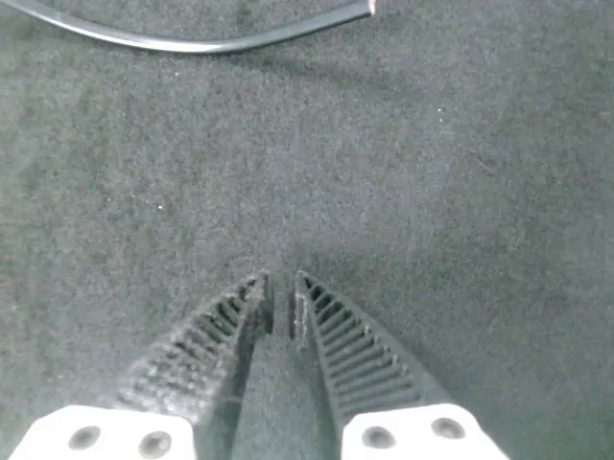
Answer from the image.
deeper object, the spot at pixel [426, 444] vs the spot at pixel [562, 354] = spot at pixel [562, 354]
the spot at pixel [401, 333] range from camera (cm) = 13.8
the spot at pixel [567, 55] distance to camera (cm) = 14.4
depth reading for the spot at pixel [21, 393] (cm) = 14.0
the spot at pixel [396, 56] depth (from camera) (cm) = 14.7
